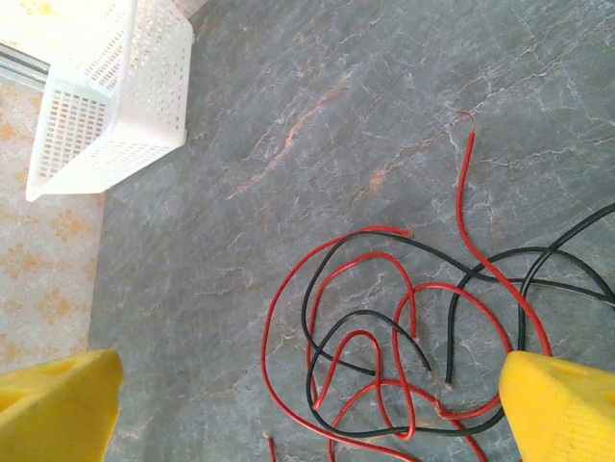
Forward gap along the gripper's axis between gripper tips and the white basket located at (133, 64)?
378 mm

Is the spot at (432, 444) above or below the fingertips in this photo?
below

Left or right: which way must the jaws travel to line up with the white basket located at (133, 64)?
left

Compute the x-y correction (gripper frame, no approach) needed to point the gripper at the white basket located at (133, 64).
left 197 mm and up 54 mm

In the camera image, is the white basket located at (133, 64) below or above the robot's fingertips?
above

